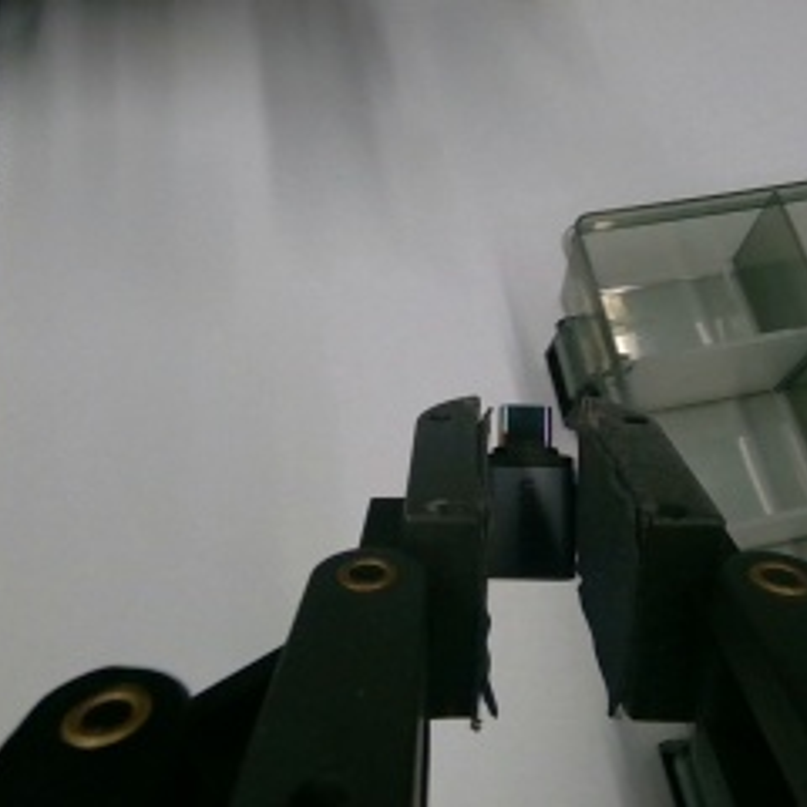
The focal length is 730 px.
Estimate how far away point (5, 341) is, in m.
0.245
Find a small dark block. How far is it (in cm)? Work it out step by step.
Position in the image: (526, 489)
Endpoints: (531, 405), (531, 576)
Apparent span = 576 - 405 = 171 px
True span: about 2.2 cm
Distance = focal length * true span / apparent span = 730 * 2.2 / 171 = 9.4 cm
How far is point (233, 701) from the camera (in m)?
0.063
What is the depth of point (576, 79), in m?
0.296
